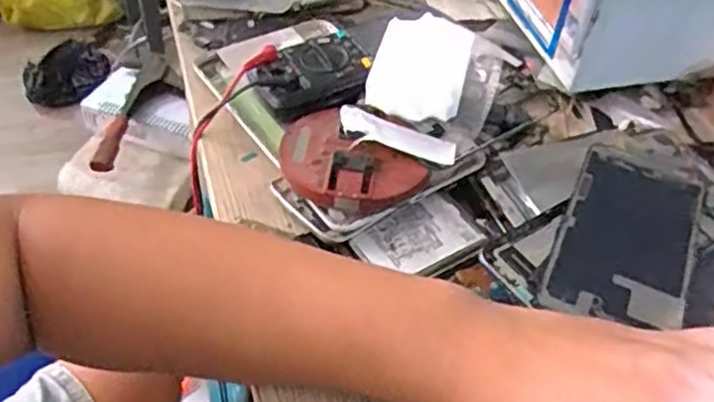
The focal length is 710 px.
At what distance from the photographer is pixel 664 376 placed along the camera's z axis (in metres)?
0.283

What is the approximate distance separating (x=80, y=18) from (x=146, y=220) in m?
1.582

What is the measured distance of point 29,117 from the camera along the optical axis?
164.0 cm

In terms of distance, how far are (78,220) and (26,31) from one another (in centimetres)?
164.0

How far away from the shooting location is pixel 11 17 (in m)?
1.766

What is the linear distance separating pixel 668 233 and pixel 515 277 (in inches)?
3.94

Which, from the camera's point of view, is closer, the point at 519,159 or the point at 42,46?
the point at 519,159

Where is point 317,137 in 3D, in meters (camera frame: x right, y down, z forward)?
(-0.026, -0.042, 0.465)

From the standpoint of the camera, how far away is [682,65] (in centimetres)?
54.4

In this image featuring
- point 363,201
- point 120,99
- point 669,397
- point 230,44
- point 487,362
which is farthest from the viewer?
point 120,99

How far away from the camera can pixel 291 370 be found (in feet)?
1.133

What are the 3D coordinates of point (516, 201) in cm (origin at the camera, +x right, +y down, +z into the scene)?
(10.3, 0.1, 46.1)

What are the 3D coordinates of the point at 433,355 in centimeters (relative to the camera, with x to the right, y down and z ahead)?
(3.4, 6.9, 31.6)

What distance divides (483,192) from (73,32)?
159.3cm

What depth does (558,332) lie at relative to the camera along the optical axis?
0.315 meters

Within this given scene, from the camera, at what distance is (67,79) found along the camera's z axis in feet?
5.243

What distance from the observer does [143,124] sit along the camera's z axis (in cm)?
102.9

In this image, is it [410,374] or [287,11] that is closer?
[410,374]

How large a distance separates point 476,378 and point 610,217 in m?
0.168

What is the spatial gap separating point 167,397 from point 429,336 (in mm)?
458

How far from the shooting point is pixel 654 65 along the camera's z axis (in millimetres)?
537

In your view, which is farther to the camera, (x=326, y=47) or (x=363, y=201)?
(x=326, y=47)

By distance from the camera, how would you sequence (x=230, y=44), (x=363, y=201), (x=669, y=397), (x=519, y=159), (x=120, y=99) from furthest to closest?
(x=120, y=99) → (x=230, y=44) → (x=519, y=159) → (x=363, y=201) → (x=669, y=397)
